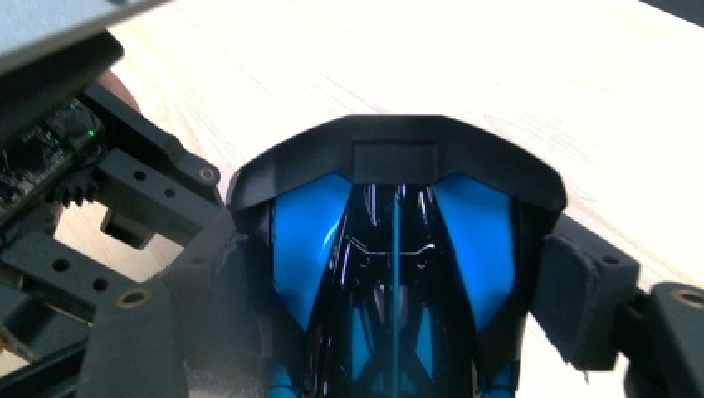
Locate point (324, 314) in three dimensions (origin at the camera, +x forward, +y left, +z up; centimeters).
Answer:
(8.2, 0.6, -2.6)

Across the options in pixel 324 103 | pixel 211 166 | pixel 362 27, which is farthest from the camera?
pixel 362 27

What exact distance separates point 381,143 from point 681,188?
24.8 cm

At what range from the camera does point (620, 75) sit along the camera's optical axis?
0.262 m

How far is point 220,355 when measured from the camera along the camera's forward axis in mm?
69

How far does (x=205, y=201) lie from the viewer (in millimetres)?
127

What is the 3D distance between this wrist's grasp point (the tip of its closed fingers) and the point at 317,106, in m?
0.185

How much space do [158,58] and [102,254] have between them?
18.1 centimetres

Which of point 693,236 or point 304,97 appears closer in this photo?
point 693,236

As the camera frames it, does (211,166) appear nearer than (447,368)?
No

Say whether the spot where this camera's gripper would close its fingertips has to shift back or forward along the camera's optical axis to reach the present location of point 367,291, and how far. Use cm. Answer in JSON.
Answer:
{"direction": "back", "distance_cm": 3.1}

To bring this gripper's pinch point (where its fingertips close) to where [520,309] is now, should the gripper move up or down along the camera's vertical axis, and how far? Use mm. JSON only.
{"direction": "down", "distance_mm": 18}

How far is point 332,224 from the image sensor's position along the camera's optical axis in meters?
0.077

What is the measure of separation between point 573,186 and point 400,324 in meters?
0.200

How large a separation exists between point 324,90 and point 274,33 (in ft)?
0.275

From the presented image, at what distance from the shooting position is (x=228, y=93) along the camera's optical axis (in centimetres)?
29.2

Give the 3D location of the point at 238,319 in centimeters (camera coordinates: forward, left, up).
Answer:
(7.4, 2.3, -2.5)

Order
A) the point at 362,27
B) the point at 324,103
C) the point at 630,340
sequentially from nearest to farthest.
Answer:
the point at 630,340
the point at 324,103
the point at 362,27

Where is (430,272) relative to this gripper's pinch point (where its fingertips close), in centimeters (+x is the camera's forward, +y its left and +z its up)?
(-3.2, -0.9, -1.0)

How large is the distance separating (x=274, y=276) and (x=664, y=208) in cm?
24.8

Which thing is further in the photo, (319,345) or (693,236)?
(693,236)

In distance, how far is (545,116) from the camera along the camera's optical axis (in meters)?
0.253

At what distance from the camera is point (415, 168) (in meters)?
0.073

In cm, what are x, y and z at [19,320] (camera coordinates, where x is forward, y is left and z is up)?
(8.3, 7.7, -2.8)

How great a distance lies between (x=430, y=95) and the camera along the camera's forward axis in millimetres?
271

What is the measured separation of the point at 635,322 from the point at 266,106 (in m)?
0.265

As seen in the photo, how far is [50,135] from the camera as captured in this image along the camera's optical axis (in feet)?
0.332
